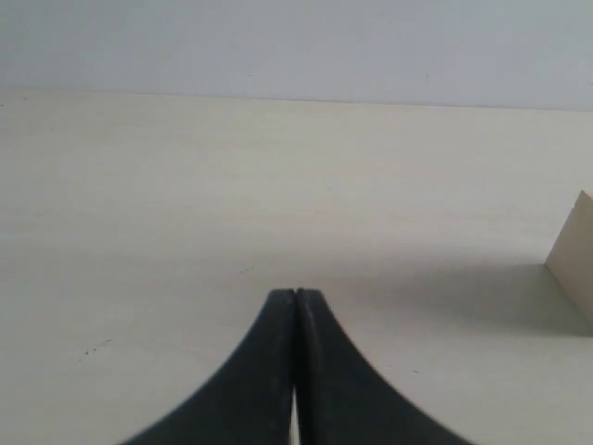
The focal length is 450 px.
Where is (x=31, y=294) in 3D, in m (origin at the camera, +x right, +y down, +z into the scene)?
(-0.197, 0.069, 0.345)

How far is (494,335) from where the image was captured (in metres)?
0.34

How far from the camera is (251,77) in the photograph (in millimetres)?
646

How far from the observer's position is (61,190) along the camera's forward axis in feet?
1.49

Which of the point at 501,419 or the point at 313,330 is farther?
the point at 501,419

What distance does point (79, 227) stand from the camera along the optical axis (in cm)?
40.9

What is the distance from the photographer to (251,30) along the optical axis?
1.993 ft

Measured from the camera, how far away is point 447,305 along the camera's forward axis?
359mm

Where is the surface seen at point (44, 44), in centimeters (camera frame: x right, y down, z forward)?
(-33.0, -20.8, 60.8)

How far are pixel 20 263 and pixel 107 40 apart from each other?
1.169 feet

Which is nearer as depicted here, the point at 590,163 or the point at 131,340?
the point at 131,340

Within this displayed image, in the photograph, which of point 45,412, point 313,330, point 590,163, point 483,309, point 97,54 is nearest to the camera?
point 313,330

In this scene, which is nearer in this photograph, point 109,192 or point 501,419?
point 501,419

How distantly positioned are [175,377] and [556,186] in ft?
1.47

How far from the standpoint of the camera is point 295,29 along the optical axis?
609mm

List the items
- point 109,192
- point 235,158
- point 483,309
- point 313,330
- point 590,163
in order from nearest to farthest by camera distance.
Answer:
point 313,330 < point 483,309 < point 109,192 < point 235,158 < point 590,163

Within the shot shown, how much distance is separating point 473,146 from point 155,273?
42.2cm

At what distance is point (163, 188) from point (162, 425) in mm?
423

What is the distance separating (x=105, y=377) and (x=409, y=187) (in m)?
0.34

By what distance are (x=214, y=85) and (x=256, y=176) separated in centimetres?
22.0

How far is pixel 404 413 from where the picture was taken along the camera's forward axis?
6.7cm

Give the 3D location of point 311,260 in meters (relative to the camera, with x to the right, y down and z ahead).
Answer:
(0.015, 0.051, 0.390)

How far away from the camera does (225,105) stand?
640 mm
